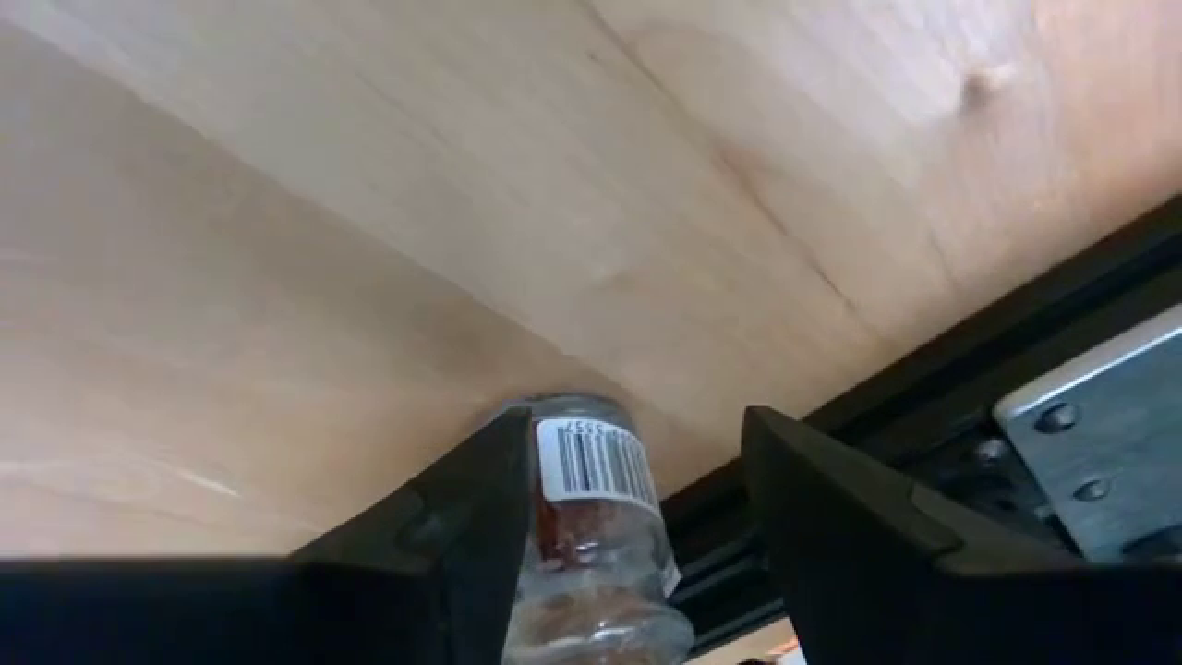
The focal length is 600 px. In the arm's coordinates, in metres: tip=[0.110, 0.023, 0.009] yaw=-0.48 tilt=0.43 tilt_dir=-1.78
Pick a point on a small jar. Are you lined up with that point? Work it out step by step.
Small jar: at (597, 617)
Where the gripper would land: (627, 349)
Offset right in the image ≈ -0.012 m
Offset up in the image ≈ -0.019 m
Image right, in the arm's axes = (cos(yaw), sin(yaw)) = (cos(-0.48), sin(-0.48)) = (0.887, -0.462)
Image up, in the arm's axes = (-sin(yaw), cos(yaw)) = (0.462, 0.887)
Move = offset right × image right + offset up × image up = -0.012 × (0.887, -0.462) + (-0.019) × (0.462, 0.887) = (-0.019, -0.011) m
New position = tip + move = (0.110, 0.023) + (-0.019, -0.011) = (0.091, 0.012) m
Length of the move = √((-0.019)² + (-0.011)²) = 0.022 m
Lined up (within 0.02 m)? 0.022 ≥ 0.02, so no
